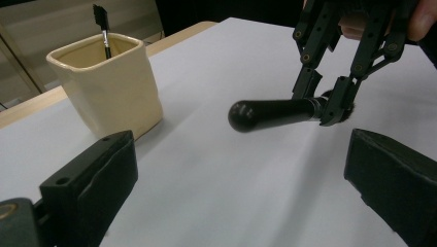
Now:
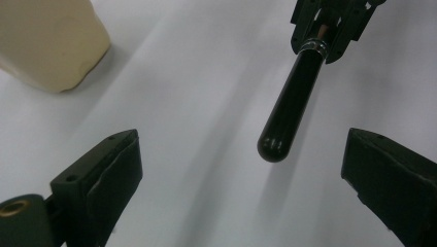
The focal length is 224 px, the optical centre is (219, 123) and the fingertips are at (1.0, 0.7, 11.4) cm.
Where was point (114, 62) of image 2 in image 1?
[162, 130]
